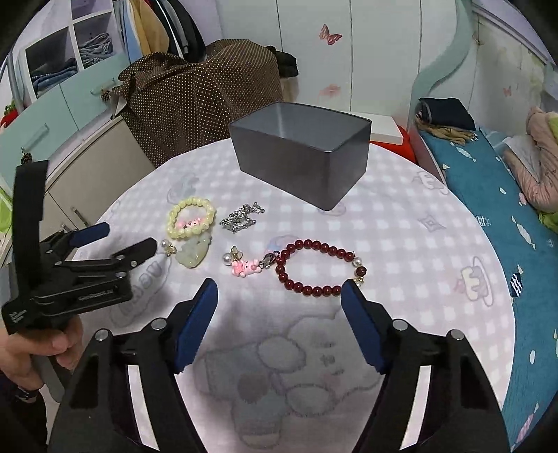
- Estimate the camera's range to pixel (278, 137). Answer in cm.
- Roughly 19.0 cm from the viewpoint.
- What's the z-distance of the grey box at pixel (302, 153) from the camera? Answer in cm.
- Somewhere near 18.3 cm.
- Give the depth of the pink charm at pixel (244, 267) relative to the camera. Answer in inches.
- Around 7.0 in.
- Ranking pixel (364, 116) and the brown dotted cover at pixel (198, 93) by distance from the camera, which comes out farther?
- Pixel (364, 116), by depth.
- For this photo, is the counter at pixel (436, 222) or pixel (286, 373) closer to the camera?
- Looks like pixel (286, 373).
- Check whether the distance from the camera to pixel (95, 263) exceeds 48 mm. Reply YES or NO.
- YES
